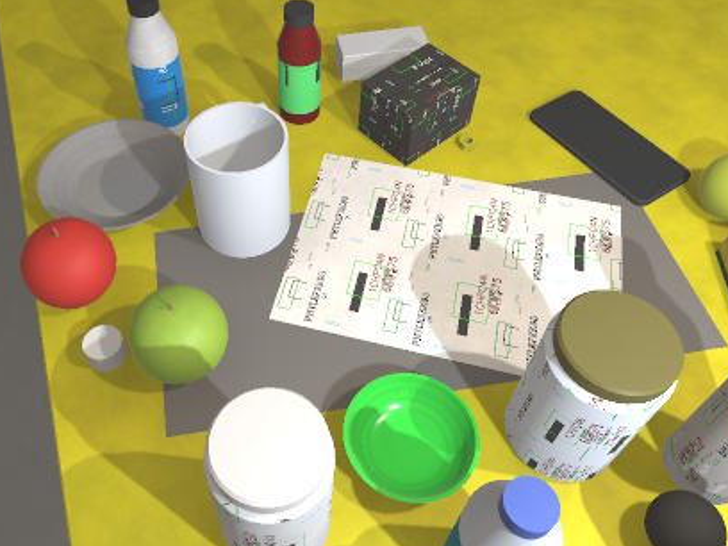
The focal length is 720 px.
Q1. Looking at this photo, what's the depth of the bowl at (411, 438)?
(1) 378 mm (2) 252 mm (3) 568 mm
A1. (3) 568 mm

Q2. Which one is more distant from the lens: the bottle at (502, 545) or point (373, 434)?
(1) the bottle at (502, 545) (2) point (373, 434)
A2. (2) point (373, 434)

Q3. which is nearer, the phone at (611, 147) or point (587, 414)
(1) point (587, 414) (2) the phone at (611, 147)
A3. (1) point (587, 414)

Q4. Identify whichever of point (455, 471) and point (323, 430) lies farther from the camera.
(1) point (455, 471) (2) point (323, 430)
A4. (1) point (455, 471)

